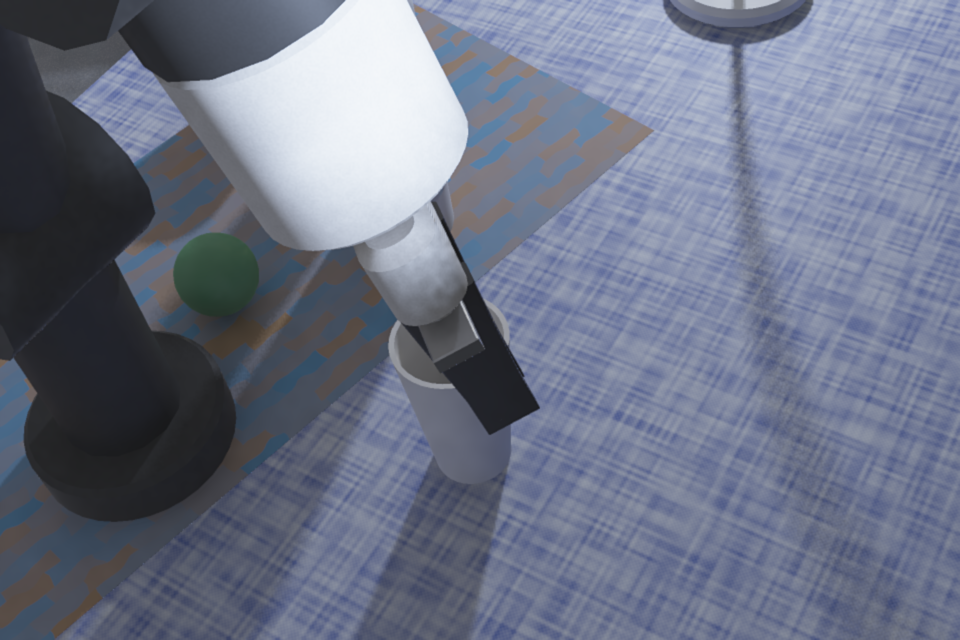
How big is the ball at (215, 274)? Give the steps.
True size ≈ 5.5 cm
Edge pixels: (173, 274), (258, 274)
Size in the image = 258 - 173 = 85 px
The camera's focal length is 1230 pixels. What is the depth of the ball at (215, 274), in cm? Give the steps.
Depth = focal length * true size / size in the image = 1230 * 5.5 / 85 = 79.6 cm
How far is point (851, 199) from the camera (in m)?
0.84
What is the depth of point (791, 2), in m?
0.96
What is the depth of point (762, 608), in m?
0.67
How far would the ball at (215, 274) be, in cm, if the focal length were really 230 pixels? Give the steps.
Depth = focal length * true size / size in the image = 230 * 5.5 / 85 = 14.9 cm
